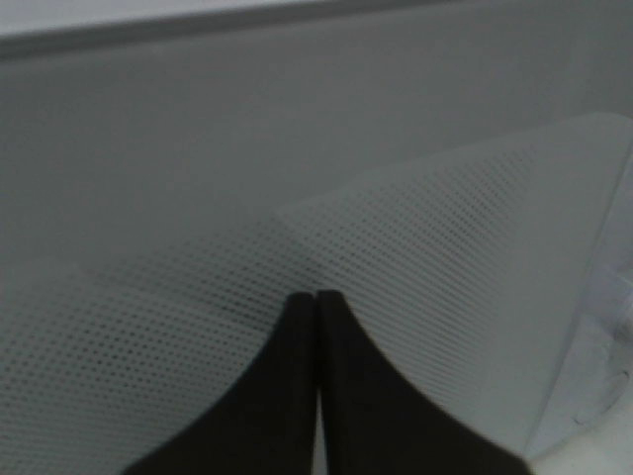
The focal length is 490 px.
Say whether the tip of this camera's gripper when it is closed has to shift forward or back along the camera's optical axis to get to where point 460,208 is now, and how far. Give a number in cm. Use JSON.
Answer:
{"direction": "forward", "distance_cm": 2.3}

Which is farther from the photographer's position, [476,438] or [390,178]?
[390,178]

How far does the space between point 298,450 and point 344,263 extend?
2.85 inches

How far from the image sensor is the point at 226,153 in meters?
0.103

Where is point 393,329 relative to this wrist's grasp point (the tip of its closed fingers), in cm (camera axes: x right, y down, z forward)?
(2.5, 0.4, 3.3)

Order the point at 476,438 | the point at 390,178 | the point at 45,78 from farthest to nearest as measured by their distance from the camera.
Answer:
the point at 390,178 → the point at 45,78 → the point at 476,438

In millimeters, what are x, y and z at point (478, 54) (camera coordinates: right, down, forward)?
(41, -40, 123)

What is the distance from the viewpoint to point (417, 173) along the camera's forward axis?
0.130 m

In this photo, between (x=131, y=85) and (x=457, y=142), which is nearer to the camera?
(x=131, y=85)

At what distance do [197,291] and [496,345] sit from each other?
0.415 feet

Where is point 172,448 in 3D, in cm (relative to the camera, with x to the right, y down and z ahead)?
(-1.8, 2.9, 6.2)

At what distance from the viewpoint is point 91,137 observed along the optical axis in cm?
9.1

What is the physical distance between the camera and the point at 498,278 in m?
0.170

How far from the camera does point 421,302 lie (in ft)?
0.507

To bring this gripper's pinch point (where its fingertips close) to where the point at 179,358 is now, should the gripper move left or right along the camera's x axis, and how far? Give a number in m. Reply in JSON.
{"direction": "left", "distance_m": 0.033}

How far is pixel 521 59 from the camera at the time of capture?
0.428ft

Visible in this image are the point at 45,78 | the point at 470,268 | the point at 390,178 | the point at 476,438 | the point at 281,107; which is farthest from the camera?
the point at 470,268

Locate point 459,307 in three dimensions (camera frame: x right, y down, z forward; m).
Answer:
(0.049, 0.031, 0.165)

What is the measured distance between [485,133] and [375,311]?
0.196ft

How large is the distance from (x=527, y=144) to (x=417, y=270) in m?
0.050

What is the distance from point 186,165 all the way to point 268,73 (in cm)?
2.5

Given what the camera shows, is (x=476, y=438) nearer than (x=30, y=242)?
Yes

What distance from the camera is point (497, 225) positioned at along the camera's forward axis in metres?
0.156

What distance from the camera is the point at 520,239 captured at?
0.545 ft

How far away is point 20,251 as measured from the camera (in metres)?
0.093

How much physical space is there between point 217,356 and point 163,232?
0.039 metres

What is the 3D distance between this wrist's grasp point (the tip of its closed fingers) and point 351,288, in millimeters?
22
